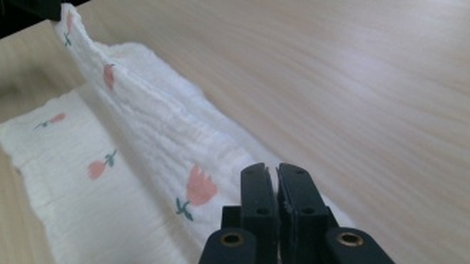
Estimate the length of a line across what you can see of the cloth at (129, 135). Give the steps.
True size ≈ 17.2 cm
Opposite edges: (48, 237), (179, 74)
Size in the image = √((179 - 48)² + (237 - 74)²) = 209 px
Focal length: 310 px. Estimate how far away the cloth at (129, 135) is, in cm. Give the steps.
Depth = focal length · true size / size in the image = 310 · 17.2 / 209 = 25.5 cm
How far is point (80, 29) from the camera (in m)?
0.23
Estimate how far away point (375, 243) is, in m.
0.07
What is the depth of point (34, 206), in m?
0.22
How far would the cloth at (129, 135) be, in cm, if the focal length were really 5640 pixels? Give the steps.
Depth = focal length · true size / size in the image = 5640 · 17.2 / 209 = 464.2 cm
